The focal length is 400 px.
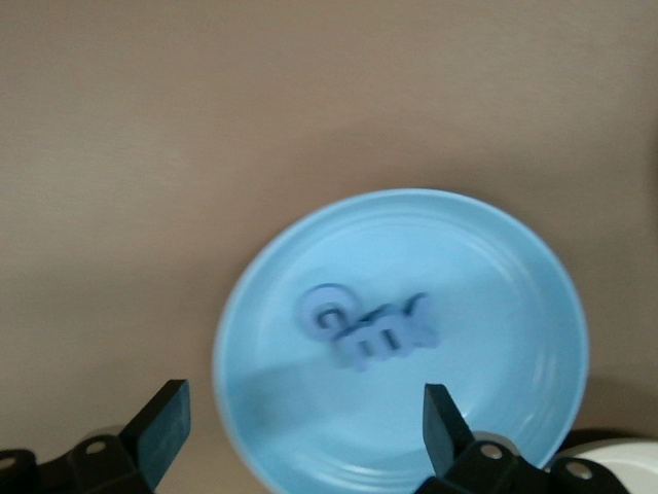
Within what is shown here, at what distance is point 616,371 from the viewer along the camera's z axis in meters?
0.240

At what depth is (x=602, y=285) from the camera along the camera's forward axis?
0.755ft

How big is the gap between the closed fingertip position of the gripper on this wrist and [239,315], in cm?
6.4

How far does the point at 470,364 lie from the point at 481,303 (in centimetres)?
3.9

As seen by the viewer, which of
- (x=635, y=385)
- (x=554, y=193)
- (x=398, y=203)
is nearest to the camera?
(x=398, y=203)

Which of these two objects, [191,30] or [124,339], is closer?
[191,30]

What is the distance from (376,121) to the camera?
0.211 meters

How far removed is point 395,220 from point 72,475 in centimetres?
16.5

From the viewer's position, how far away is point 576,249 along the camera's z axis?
22.6 centimetres

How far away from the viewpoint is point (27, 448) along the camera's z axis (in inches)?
9.59

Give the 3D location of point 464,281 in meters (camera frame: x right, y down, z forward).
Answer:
(0.074, 0.017, 0.222)

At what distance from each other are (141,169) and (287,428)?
0.168 metres

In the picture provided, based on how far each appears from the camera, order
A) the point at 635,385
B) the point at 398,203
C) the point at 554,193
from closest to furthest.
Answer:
the point at 398,203, the point at 554,193, the point at 635,385

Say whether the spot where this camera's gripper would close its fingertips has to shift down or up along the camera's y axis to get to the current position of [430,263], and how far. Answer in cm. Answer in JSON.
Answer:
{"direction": "up", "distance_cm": 5.5}

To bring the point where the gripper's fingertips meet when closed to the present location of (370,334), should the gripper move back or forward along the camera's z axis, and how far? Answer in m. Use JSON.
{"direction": "forward", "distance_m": 0.048}

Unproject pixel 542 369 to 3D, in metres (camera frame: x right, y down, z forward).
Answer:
(0.118, 0.067, 0.223)

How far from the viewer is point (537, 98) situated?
0.210m

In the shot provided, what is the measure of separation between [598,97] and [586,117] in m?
0.012

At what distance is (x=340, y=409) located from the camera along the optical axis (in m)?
0.238

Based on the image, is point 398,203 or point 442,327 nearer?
point 398,203

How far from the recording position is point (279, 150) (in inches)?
8.38

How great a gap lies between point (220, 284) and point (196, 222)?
37 mm

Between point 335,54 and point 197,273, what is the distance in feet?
0.457

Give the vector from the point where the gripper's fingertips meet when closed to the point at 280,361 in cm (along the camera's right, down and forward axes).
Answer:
(-2.0, 0.1, 6.4)

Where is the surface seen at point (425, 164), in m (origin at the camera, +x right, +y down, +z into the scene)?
(0.050, -0.047, 0.216)

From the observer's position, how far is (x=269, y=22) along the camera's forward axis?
20.1cm
